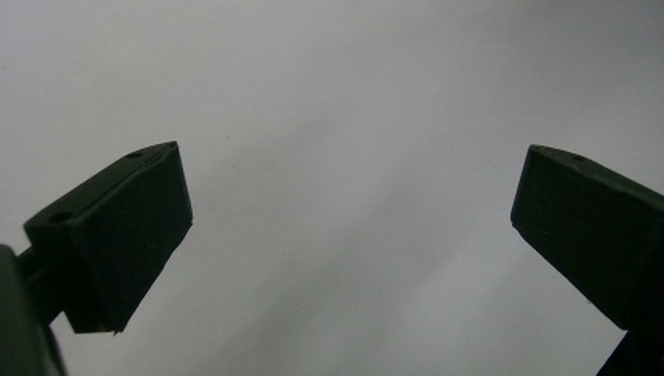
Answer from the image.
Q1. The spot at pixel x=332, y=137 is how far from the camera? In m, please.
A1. 0.196 meters.

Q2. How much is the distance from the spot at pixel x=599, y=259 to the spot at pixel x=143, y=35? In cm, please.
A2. 28.4 centimeters.

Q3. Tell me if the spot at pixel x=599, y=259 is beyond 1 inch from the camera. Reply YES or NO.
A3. YES.

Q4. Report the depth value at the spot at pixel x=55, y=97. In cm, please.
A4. 21.3 centimeters.

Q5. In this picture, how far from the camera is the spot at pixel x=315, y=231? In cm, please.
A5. 16.9 centimeters.

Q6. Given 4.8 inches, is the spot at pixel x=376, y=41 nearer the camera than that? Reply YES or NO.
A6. NO.

